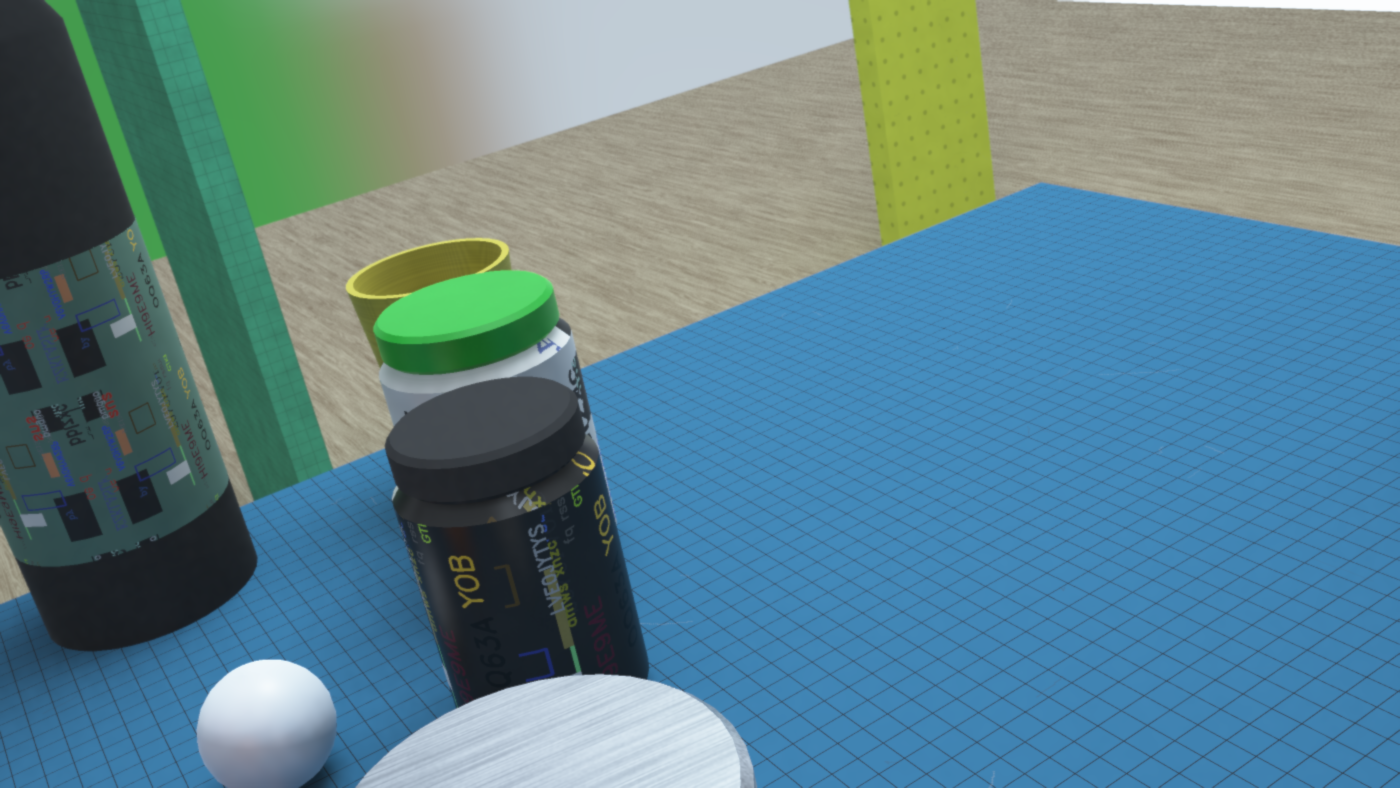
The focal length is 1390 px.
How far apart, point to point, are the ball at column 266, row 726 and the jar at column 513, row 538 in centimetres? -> 10.0 centimeters
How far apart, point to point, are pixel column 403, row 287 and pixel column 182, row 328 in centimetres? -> 362.1 centimeters
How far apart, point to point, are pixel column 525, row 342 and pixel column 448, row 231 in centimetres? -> 400.9 centimeters
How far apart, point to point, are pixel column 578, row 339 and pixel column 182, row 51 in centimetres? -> 143.2 centimeters
